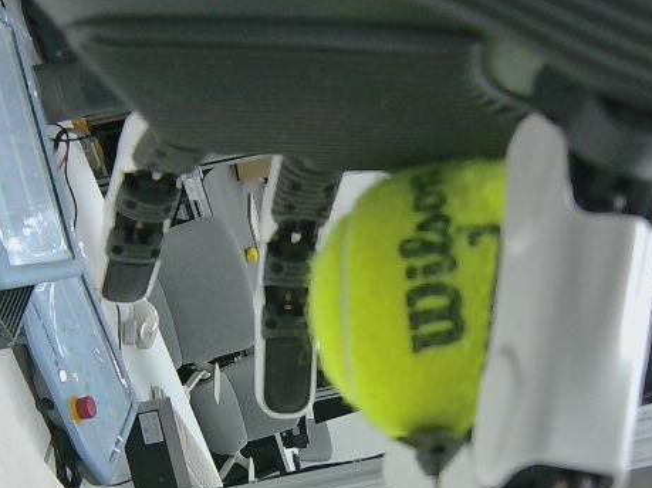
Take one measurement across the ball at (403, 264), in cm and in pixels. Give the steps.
Actual size ≈ 4.6 cm
Opposite edges: (384, 433), (415, 167)
Size in pixels = sqrt((415 - 384)^2 + (433 - 167)^2) = 268 px
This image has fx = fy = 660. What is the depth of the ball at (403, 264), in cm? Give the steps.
Distance from the camera = focal length * actual size / size in pixels = 660 * 4.6 / 268 = 11.3 cm
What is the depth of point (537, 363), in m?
0.08
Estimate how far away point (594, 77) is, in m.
0.07
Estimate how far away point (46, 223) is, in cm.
69.9
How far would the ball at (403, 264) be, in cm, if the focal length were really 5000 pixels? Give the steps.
Distance from the camera = focal length * actual size / size in pixels = 5000 * 4.6 / 268 = 85.8 cm
